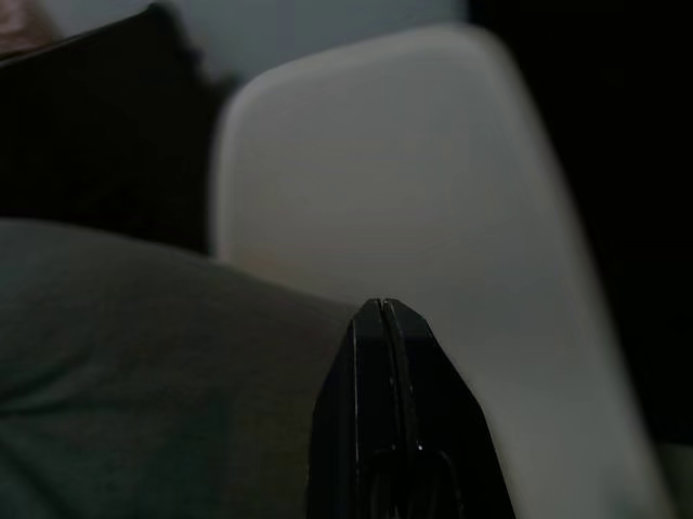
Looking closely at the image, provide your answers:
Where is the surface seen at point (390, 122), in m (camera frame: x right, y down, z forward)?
(0.035, -0.105, 0.348)

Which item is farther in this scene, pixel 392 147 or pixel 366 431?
pixel 392 147

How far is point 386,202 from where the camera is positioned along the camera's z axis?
370 millimetres

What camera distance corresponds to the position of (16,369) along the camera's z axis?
186mm

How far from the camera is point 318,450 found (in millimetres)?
71

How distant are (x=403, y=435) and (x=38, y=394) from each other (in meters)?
0.186

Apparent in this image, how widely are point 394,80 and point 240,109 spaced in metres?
0.135

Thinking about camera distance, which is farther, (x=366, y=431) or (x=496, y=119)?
(x=496, y=119)

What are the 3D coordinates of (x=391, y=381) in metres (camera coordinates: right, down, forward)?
(0.008, 0.022, 0.076)

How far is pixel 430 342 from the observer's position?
85mm

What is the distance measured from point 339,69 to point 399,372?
1.052ft

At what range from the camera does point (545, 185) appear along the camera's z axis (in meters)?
0.317

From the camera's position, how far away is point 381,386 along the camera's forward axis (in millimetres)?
75

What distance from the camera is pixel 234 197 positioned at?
0.397 meters

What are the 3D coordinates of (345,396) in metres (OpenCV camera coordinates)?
(0.000, 0.024, 0.075)

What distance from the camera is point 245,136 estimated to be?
0.382 m

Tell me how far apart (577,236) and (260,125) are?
271 millimetres

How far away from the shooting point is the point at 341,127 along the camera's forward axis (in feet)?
1.189

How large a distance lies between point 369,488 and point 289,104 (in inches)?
13.76

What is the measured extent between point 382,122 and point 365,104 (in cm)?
2.0
